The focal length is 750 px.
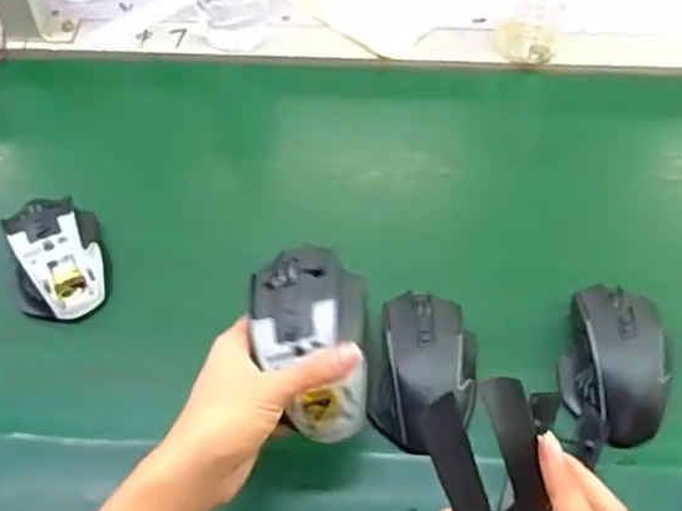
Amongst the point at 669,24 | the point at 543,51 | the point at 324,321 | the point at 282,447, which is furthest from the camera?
the point at 669,24

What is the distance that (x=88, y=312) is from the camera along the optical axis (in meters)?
0.573

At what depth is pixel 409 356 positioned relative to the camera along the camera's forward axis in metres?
0.511

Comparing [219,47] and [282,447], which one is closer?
[282,447]

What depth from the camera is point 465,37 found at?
2.505 ft

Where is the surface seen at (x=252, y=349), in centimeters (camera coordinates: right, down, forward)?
(-5.2, 5.6, 44.4)

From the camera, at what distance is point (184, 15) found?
2.547 ft

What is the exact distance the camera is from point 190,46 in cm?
75.4

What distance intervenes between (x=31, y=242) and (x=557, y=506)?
427 mm

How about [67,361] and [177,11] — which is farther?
[177,11]

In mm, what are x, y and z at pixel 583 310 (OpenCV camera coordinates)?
(175, 40, 547)

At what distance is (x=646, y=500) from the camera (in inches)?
19.48

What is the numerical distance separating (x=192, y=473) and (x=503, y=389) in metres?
0.166

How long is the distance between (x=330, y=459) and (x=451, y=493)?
181 millimetres

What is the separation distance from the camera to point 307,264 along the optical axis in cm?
46.0

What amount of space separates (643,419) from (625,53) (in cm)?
43.4

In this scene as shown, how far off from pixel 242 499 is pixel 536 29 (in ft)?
1.648

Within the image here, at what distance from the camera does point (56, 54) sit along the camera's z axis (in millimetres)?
768

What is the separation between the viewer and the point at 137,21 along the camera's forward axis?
0.783 meters

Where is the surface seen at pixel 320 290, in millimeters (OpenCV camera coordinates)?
(-12, 21, 451)

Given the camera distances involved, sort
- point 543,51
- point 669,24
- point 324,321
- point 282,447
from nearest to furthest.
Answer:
point 324,321, point 282,447, point 543,51, point 669,24

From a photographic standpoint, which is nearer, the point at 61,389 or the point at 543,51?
the point at 61,389

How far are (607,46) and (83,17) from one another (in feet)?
1.790
